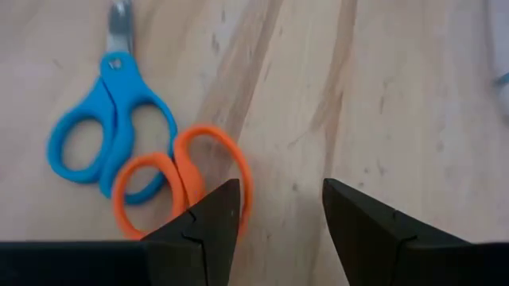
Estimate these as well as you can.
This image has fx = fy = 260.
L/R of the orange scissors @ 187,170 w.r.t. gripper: left
